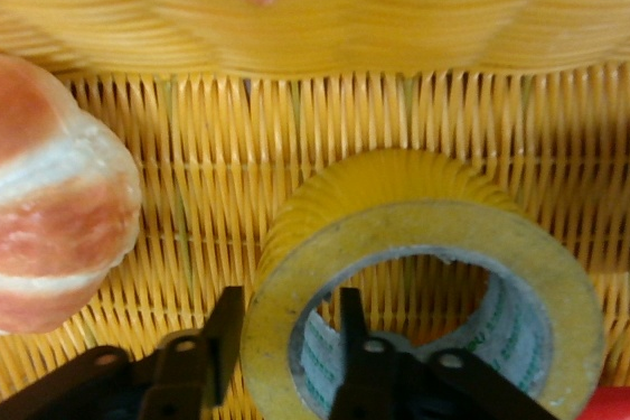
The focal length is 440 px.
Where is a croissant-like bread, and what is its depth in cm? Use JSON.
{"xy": [34, 194], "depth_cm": 12.0}
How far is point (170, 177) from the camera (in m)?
0.17
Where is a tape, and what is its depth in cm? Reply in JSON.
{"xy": [425, 227], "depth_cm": 11.9}
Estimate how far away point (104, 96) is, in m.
0.16
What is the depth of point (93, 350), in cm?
11.4
